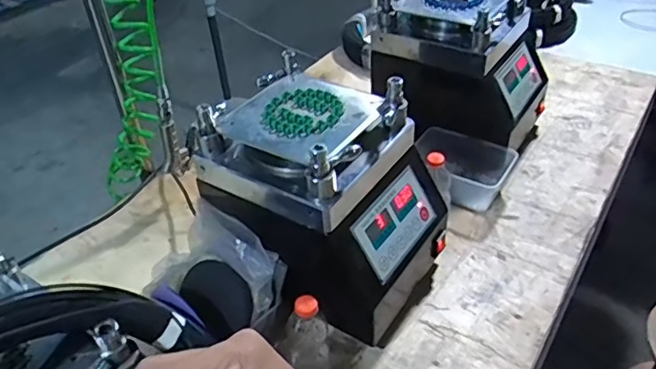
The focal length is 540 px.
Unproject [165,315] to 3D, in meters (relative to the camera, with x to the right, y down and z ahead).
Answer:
(-0.134, 0.108, 0.447)

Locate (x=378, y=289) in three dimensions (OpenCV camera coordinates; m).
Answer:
(0.063, 0.129, 0.671)

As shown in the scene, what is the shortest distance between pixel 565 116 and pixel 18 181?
2.413 m

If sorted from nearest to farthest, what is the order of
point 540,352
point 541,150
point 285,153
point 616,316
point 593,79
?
point 285,153 → point 540,352 → point 541,150 → point 593,79 → point 616,316

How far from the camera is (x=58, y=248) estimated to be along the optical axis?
3.021 ft

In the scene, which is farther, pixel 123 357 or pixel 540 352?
pixel 540 352

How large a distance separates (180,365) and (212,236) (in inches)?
17.50

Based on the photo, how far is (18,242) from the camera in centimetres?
205.0

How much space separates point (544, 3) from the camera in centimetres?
151.9

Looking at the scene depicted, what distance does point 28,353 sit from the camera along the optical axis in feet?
1.422

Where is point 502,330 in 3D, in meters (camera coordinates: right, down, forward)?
(0.241, 0.202, 0.750)

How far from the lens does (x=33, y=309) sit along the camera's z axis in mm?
401

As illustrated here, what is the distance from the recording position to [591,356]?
147.5 cm

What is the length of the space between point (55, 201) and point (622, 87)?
2433mm

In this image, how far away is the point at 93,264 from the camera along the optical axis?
2.869 ft

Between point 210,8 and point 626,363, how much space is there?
1.928 meters

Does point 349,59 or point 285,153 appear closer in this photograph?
point 285,153

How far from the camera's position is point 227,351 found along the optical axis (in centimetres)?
28.4

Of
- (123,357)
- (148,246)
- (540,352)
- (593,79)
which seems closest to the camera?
(123,357)

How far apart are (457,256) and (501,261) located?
0.068 metres

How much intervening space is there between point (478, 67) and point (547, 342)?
440mm

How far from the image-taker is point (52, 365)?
0.428 metres

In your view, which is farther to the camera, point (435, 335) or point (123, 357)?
point (435, 335)
